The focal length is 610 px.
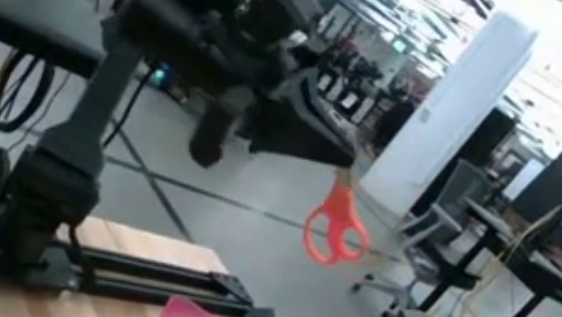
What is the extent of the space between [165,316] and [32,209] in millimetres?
192

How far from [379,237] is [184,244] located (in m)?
4.27

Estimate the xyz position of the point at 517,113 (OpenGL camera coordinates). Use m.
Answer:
(2.010, 0.370, -5.242)

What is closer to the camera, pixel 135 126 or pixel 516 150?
pixel 135 126

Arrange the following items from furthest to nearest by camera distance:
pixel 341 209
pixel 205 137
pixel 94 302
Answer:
1. pixel 94 302
2. pixel 341 209
3. pixel 205 137

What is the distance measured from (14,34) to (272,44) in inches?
28.38

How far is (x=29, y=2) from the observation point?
111.4 cm

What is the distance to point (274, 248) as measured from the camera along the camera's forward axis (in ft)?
12.86

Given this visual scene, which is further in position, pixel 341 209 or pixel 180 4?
pixel 341 209

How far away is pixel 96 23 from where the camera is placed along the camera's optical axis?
132.6 cm

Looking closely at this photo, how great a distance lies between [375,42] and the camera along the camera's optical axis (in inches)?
222.16

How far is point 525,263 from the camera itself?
3.20 metres

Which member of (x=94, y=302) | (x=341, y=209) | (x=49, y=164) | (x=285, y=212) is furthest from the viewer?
(x=285, y=212)

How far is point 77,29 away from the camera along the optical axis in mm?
1191

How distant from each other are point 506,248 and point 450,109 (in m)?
2.12

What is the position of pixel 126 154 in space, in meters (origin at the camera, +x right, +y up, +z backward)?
(-0.941, 0.016, -3.730)

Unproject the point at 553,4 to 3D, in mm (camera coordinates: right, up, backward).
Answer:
(2073, 1155, -4785)

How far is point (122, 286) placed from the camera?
0.76m

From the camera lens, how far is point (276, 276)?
353.6 centimetres

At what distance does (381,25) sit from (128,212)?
3.37m

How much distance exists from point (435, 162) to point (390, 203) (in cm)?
52.9

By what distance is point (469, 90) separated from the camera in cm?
515.3
